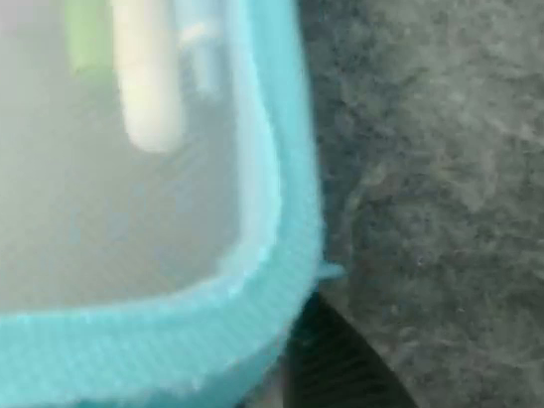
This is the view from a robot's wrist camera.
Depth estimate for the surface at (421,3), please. about 0.130 m
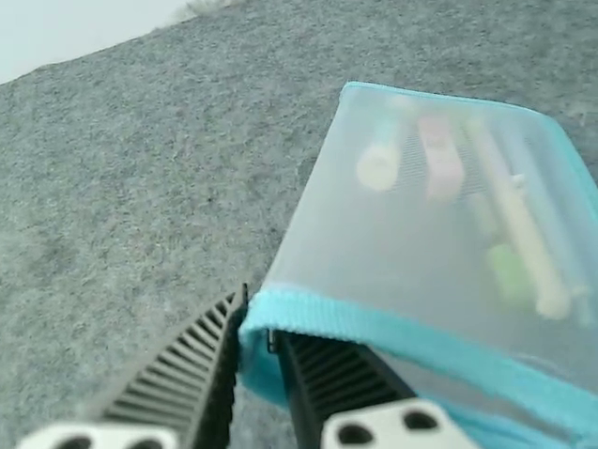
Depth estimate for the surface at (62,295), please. about 0.219 m
